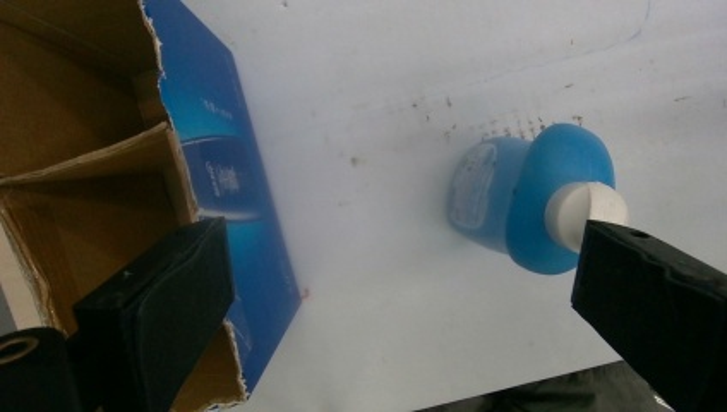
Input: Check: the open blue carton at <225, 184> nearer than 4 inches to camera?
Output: no
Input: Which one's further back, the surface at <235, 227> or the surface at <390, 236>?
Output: the surface at <390, 236>
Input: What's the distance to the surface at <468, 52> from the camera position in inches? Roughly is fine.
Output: 13 inches
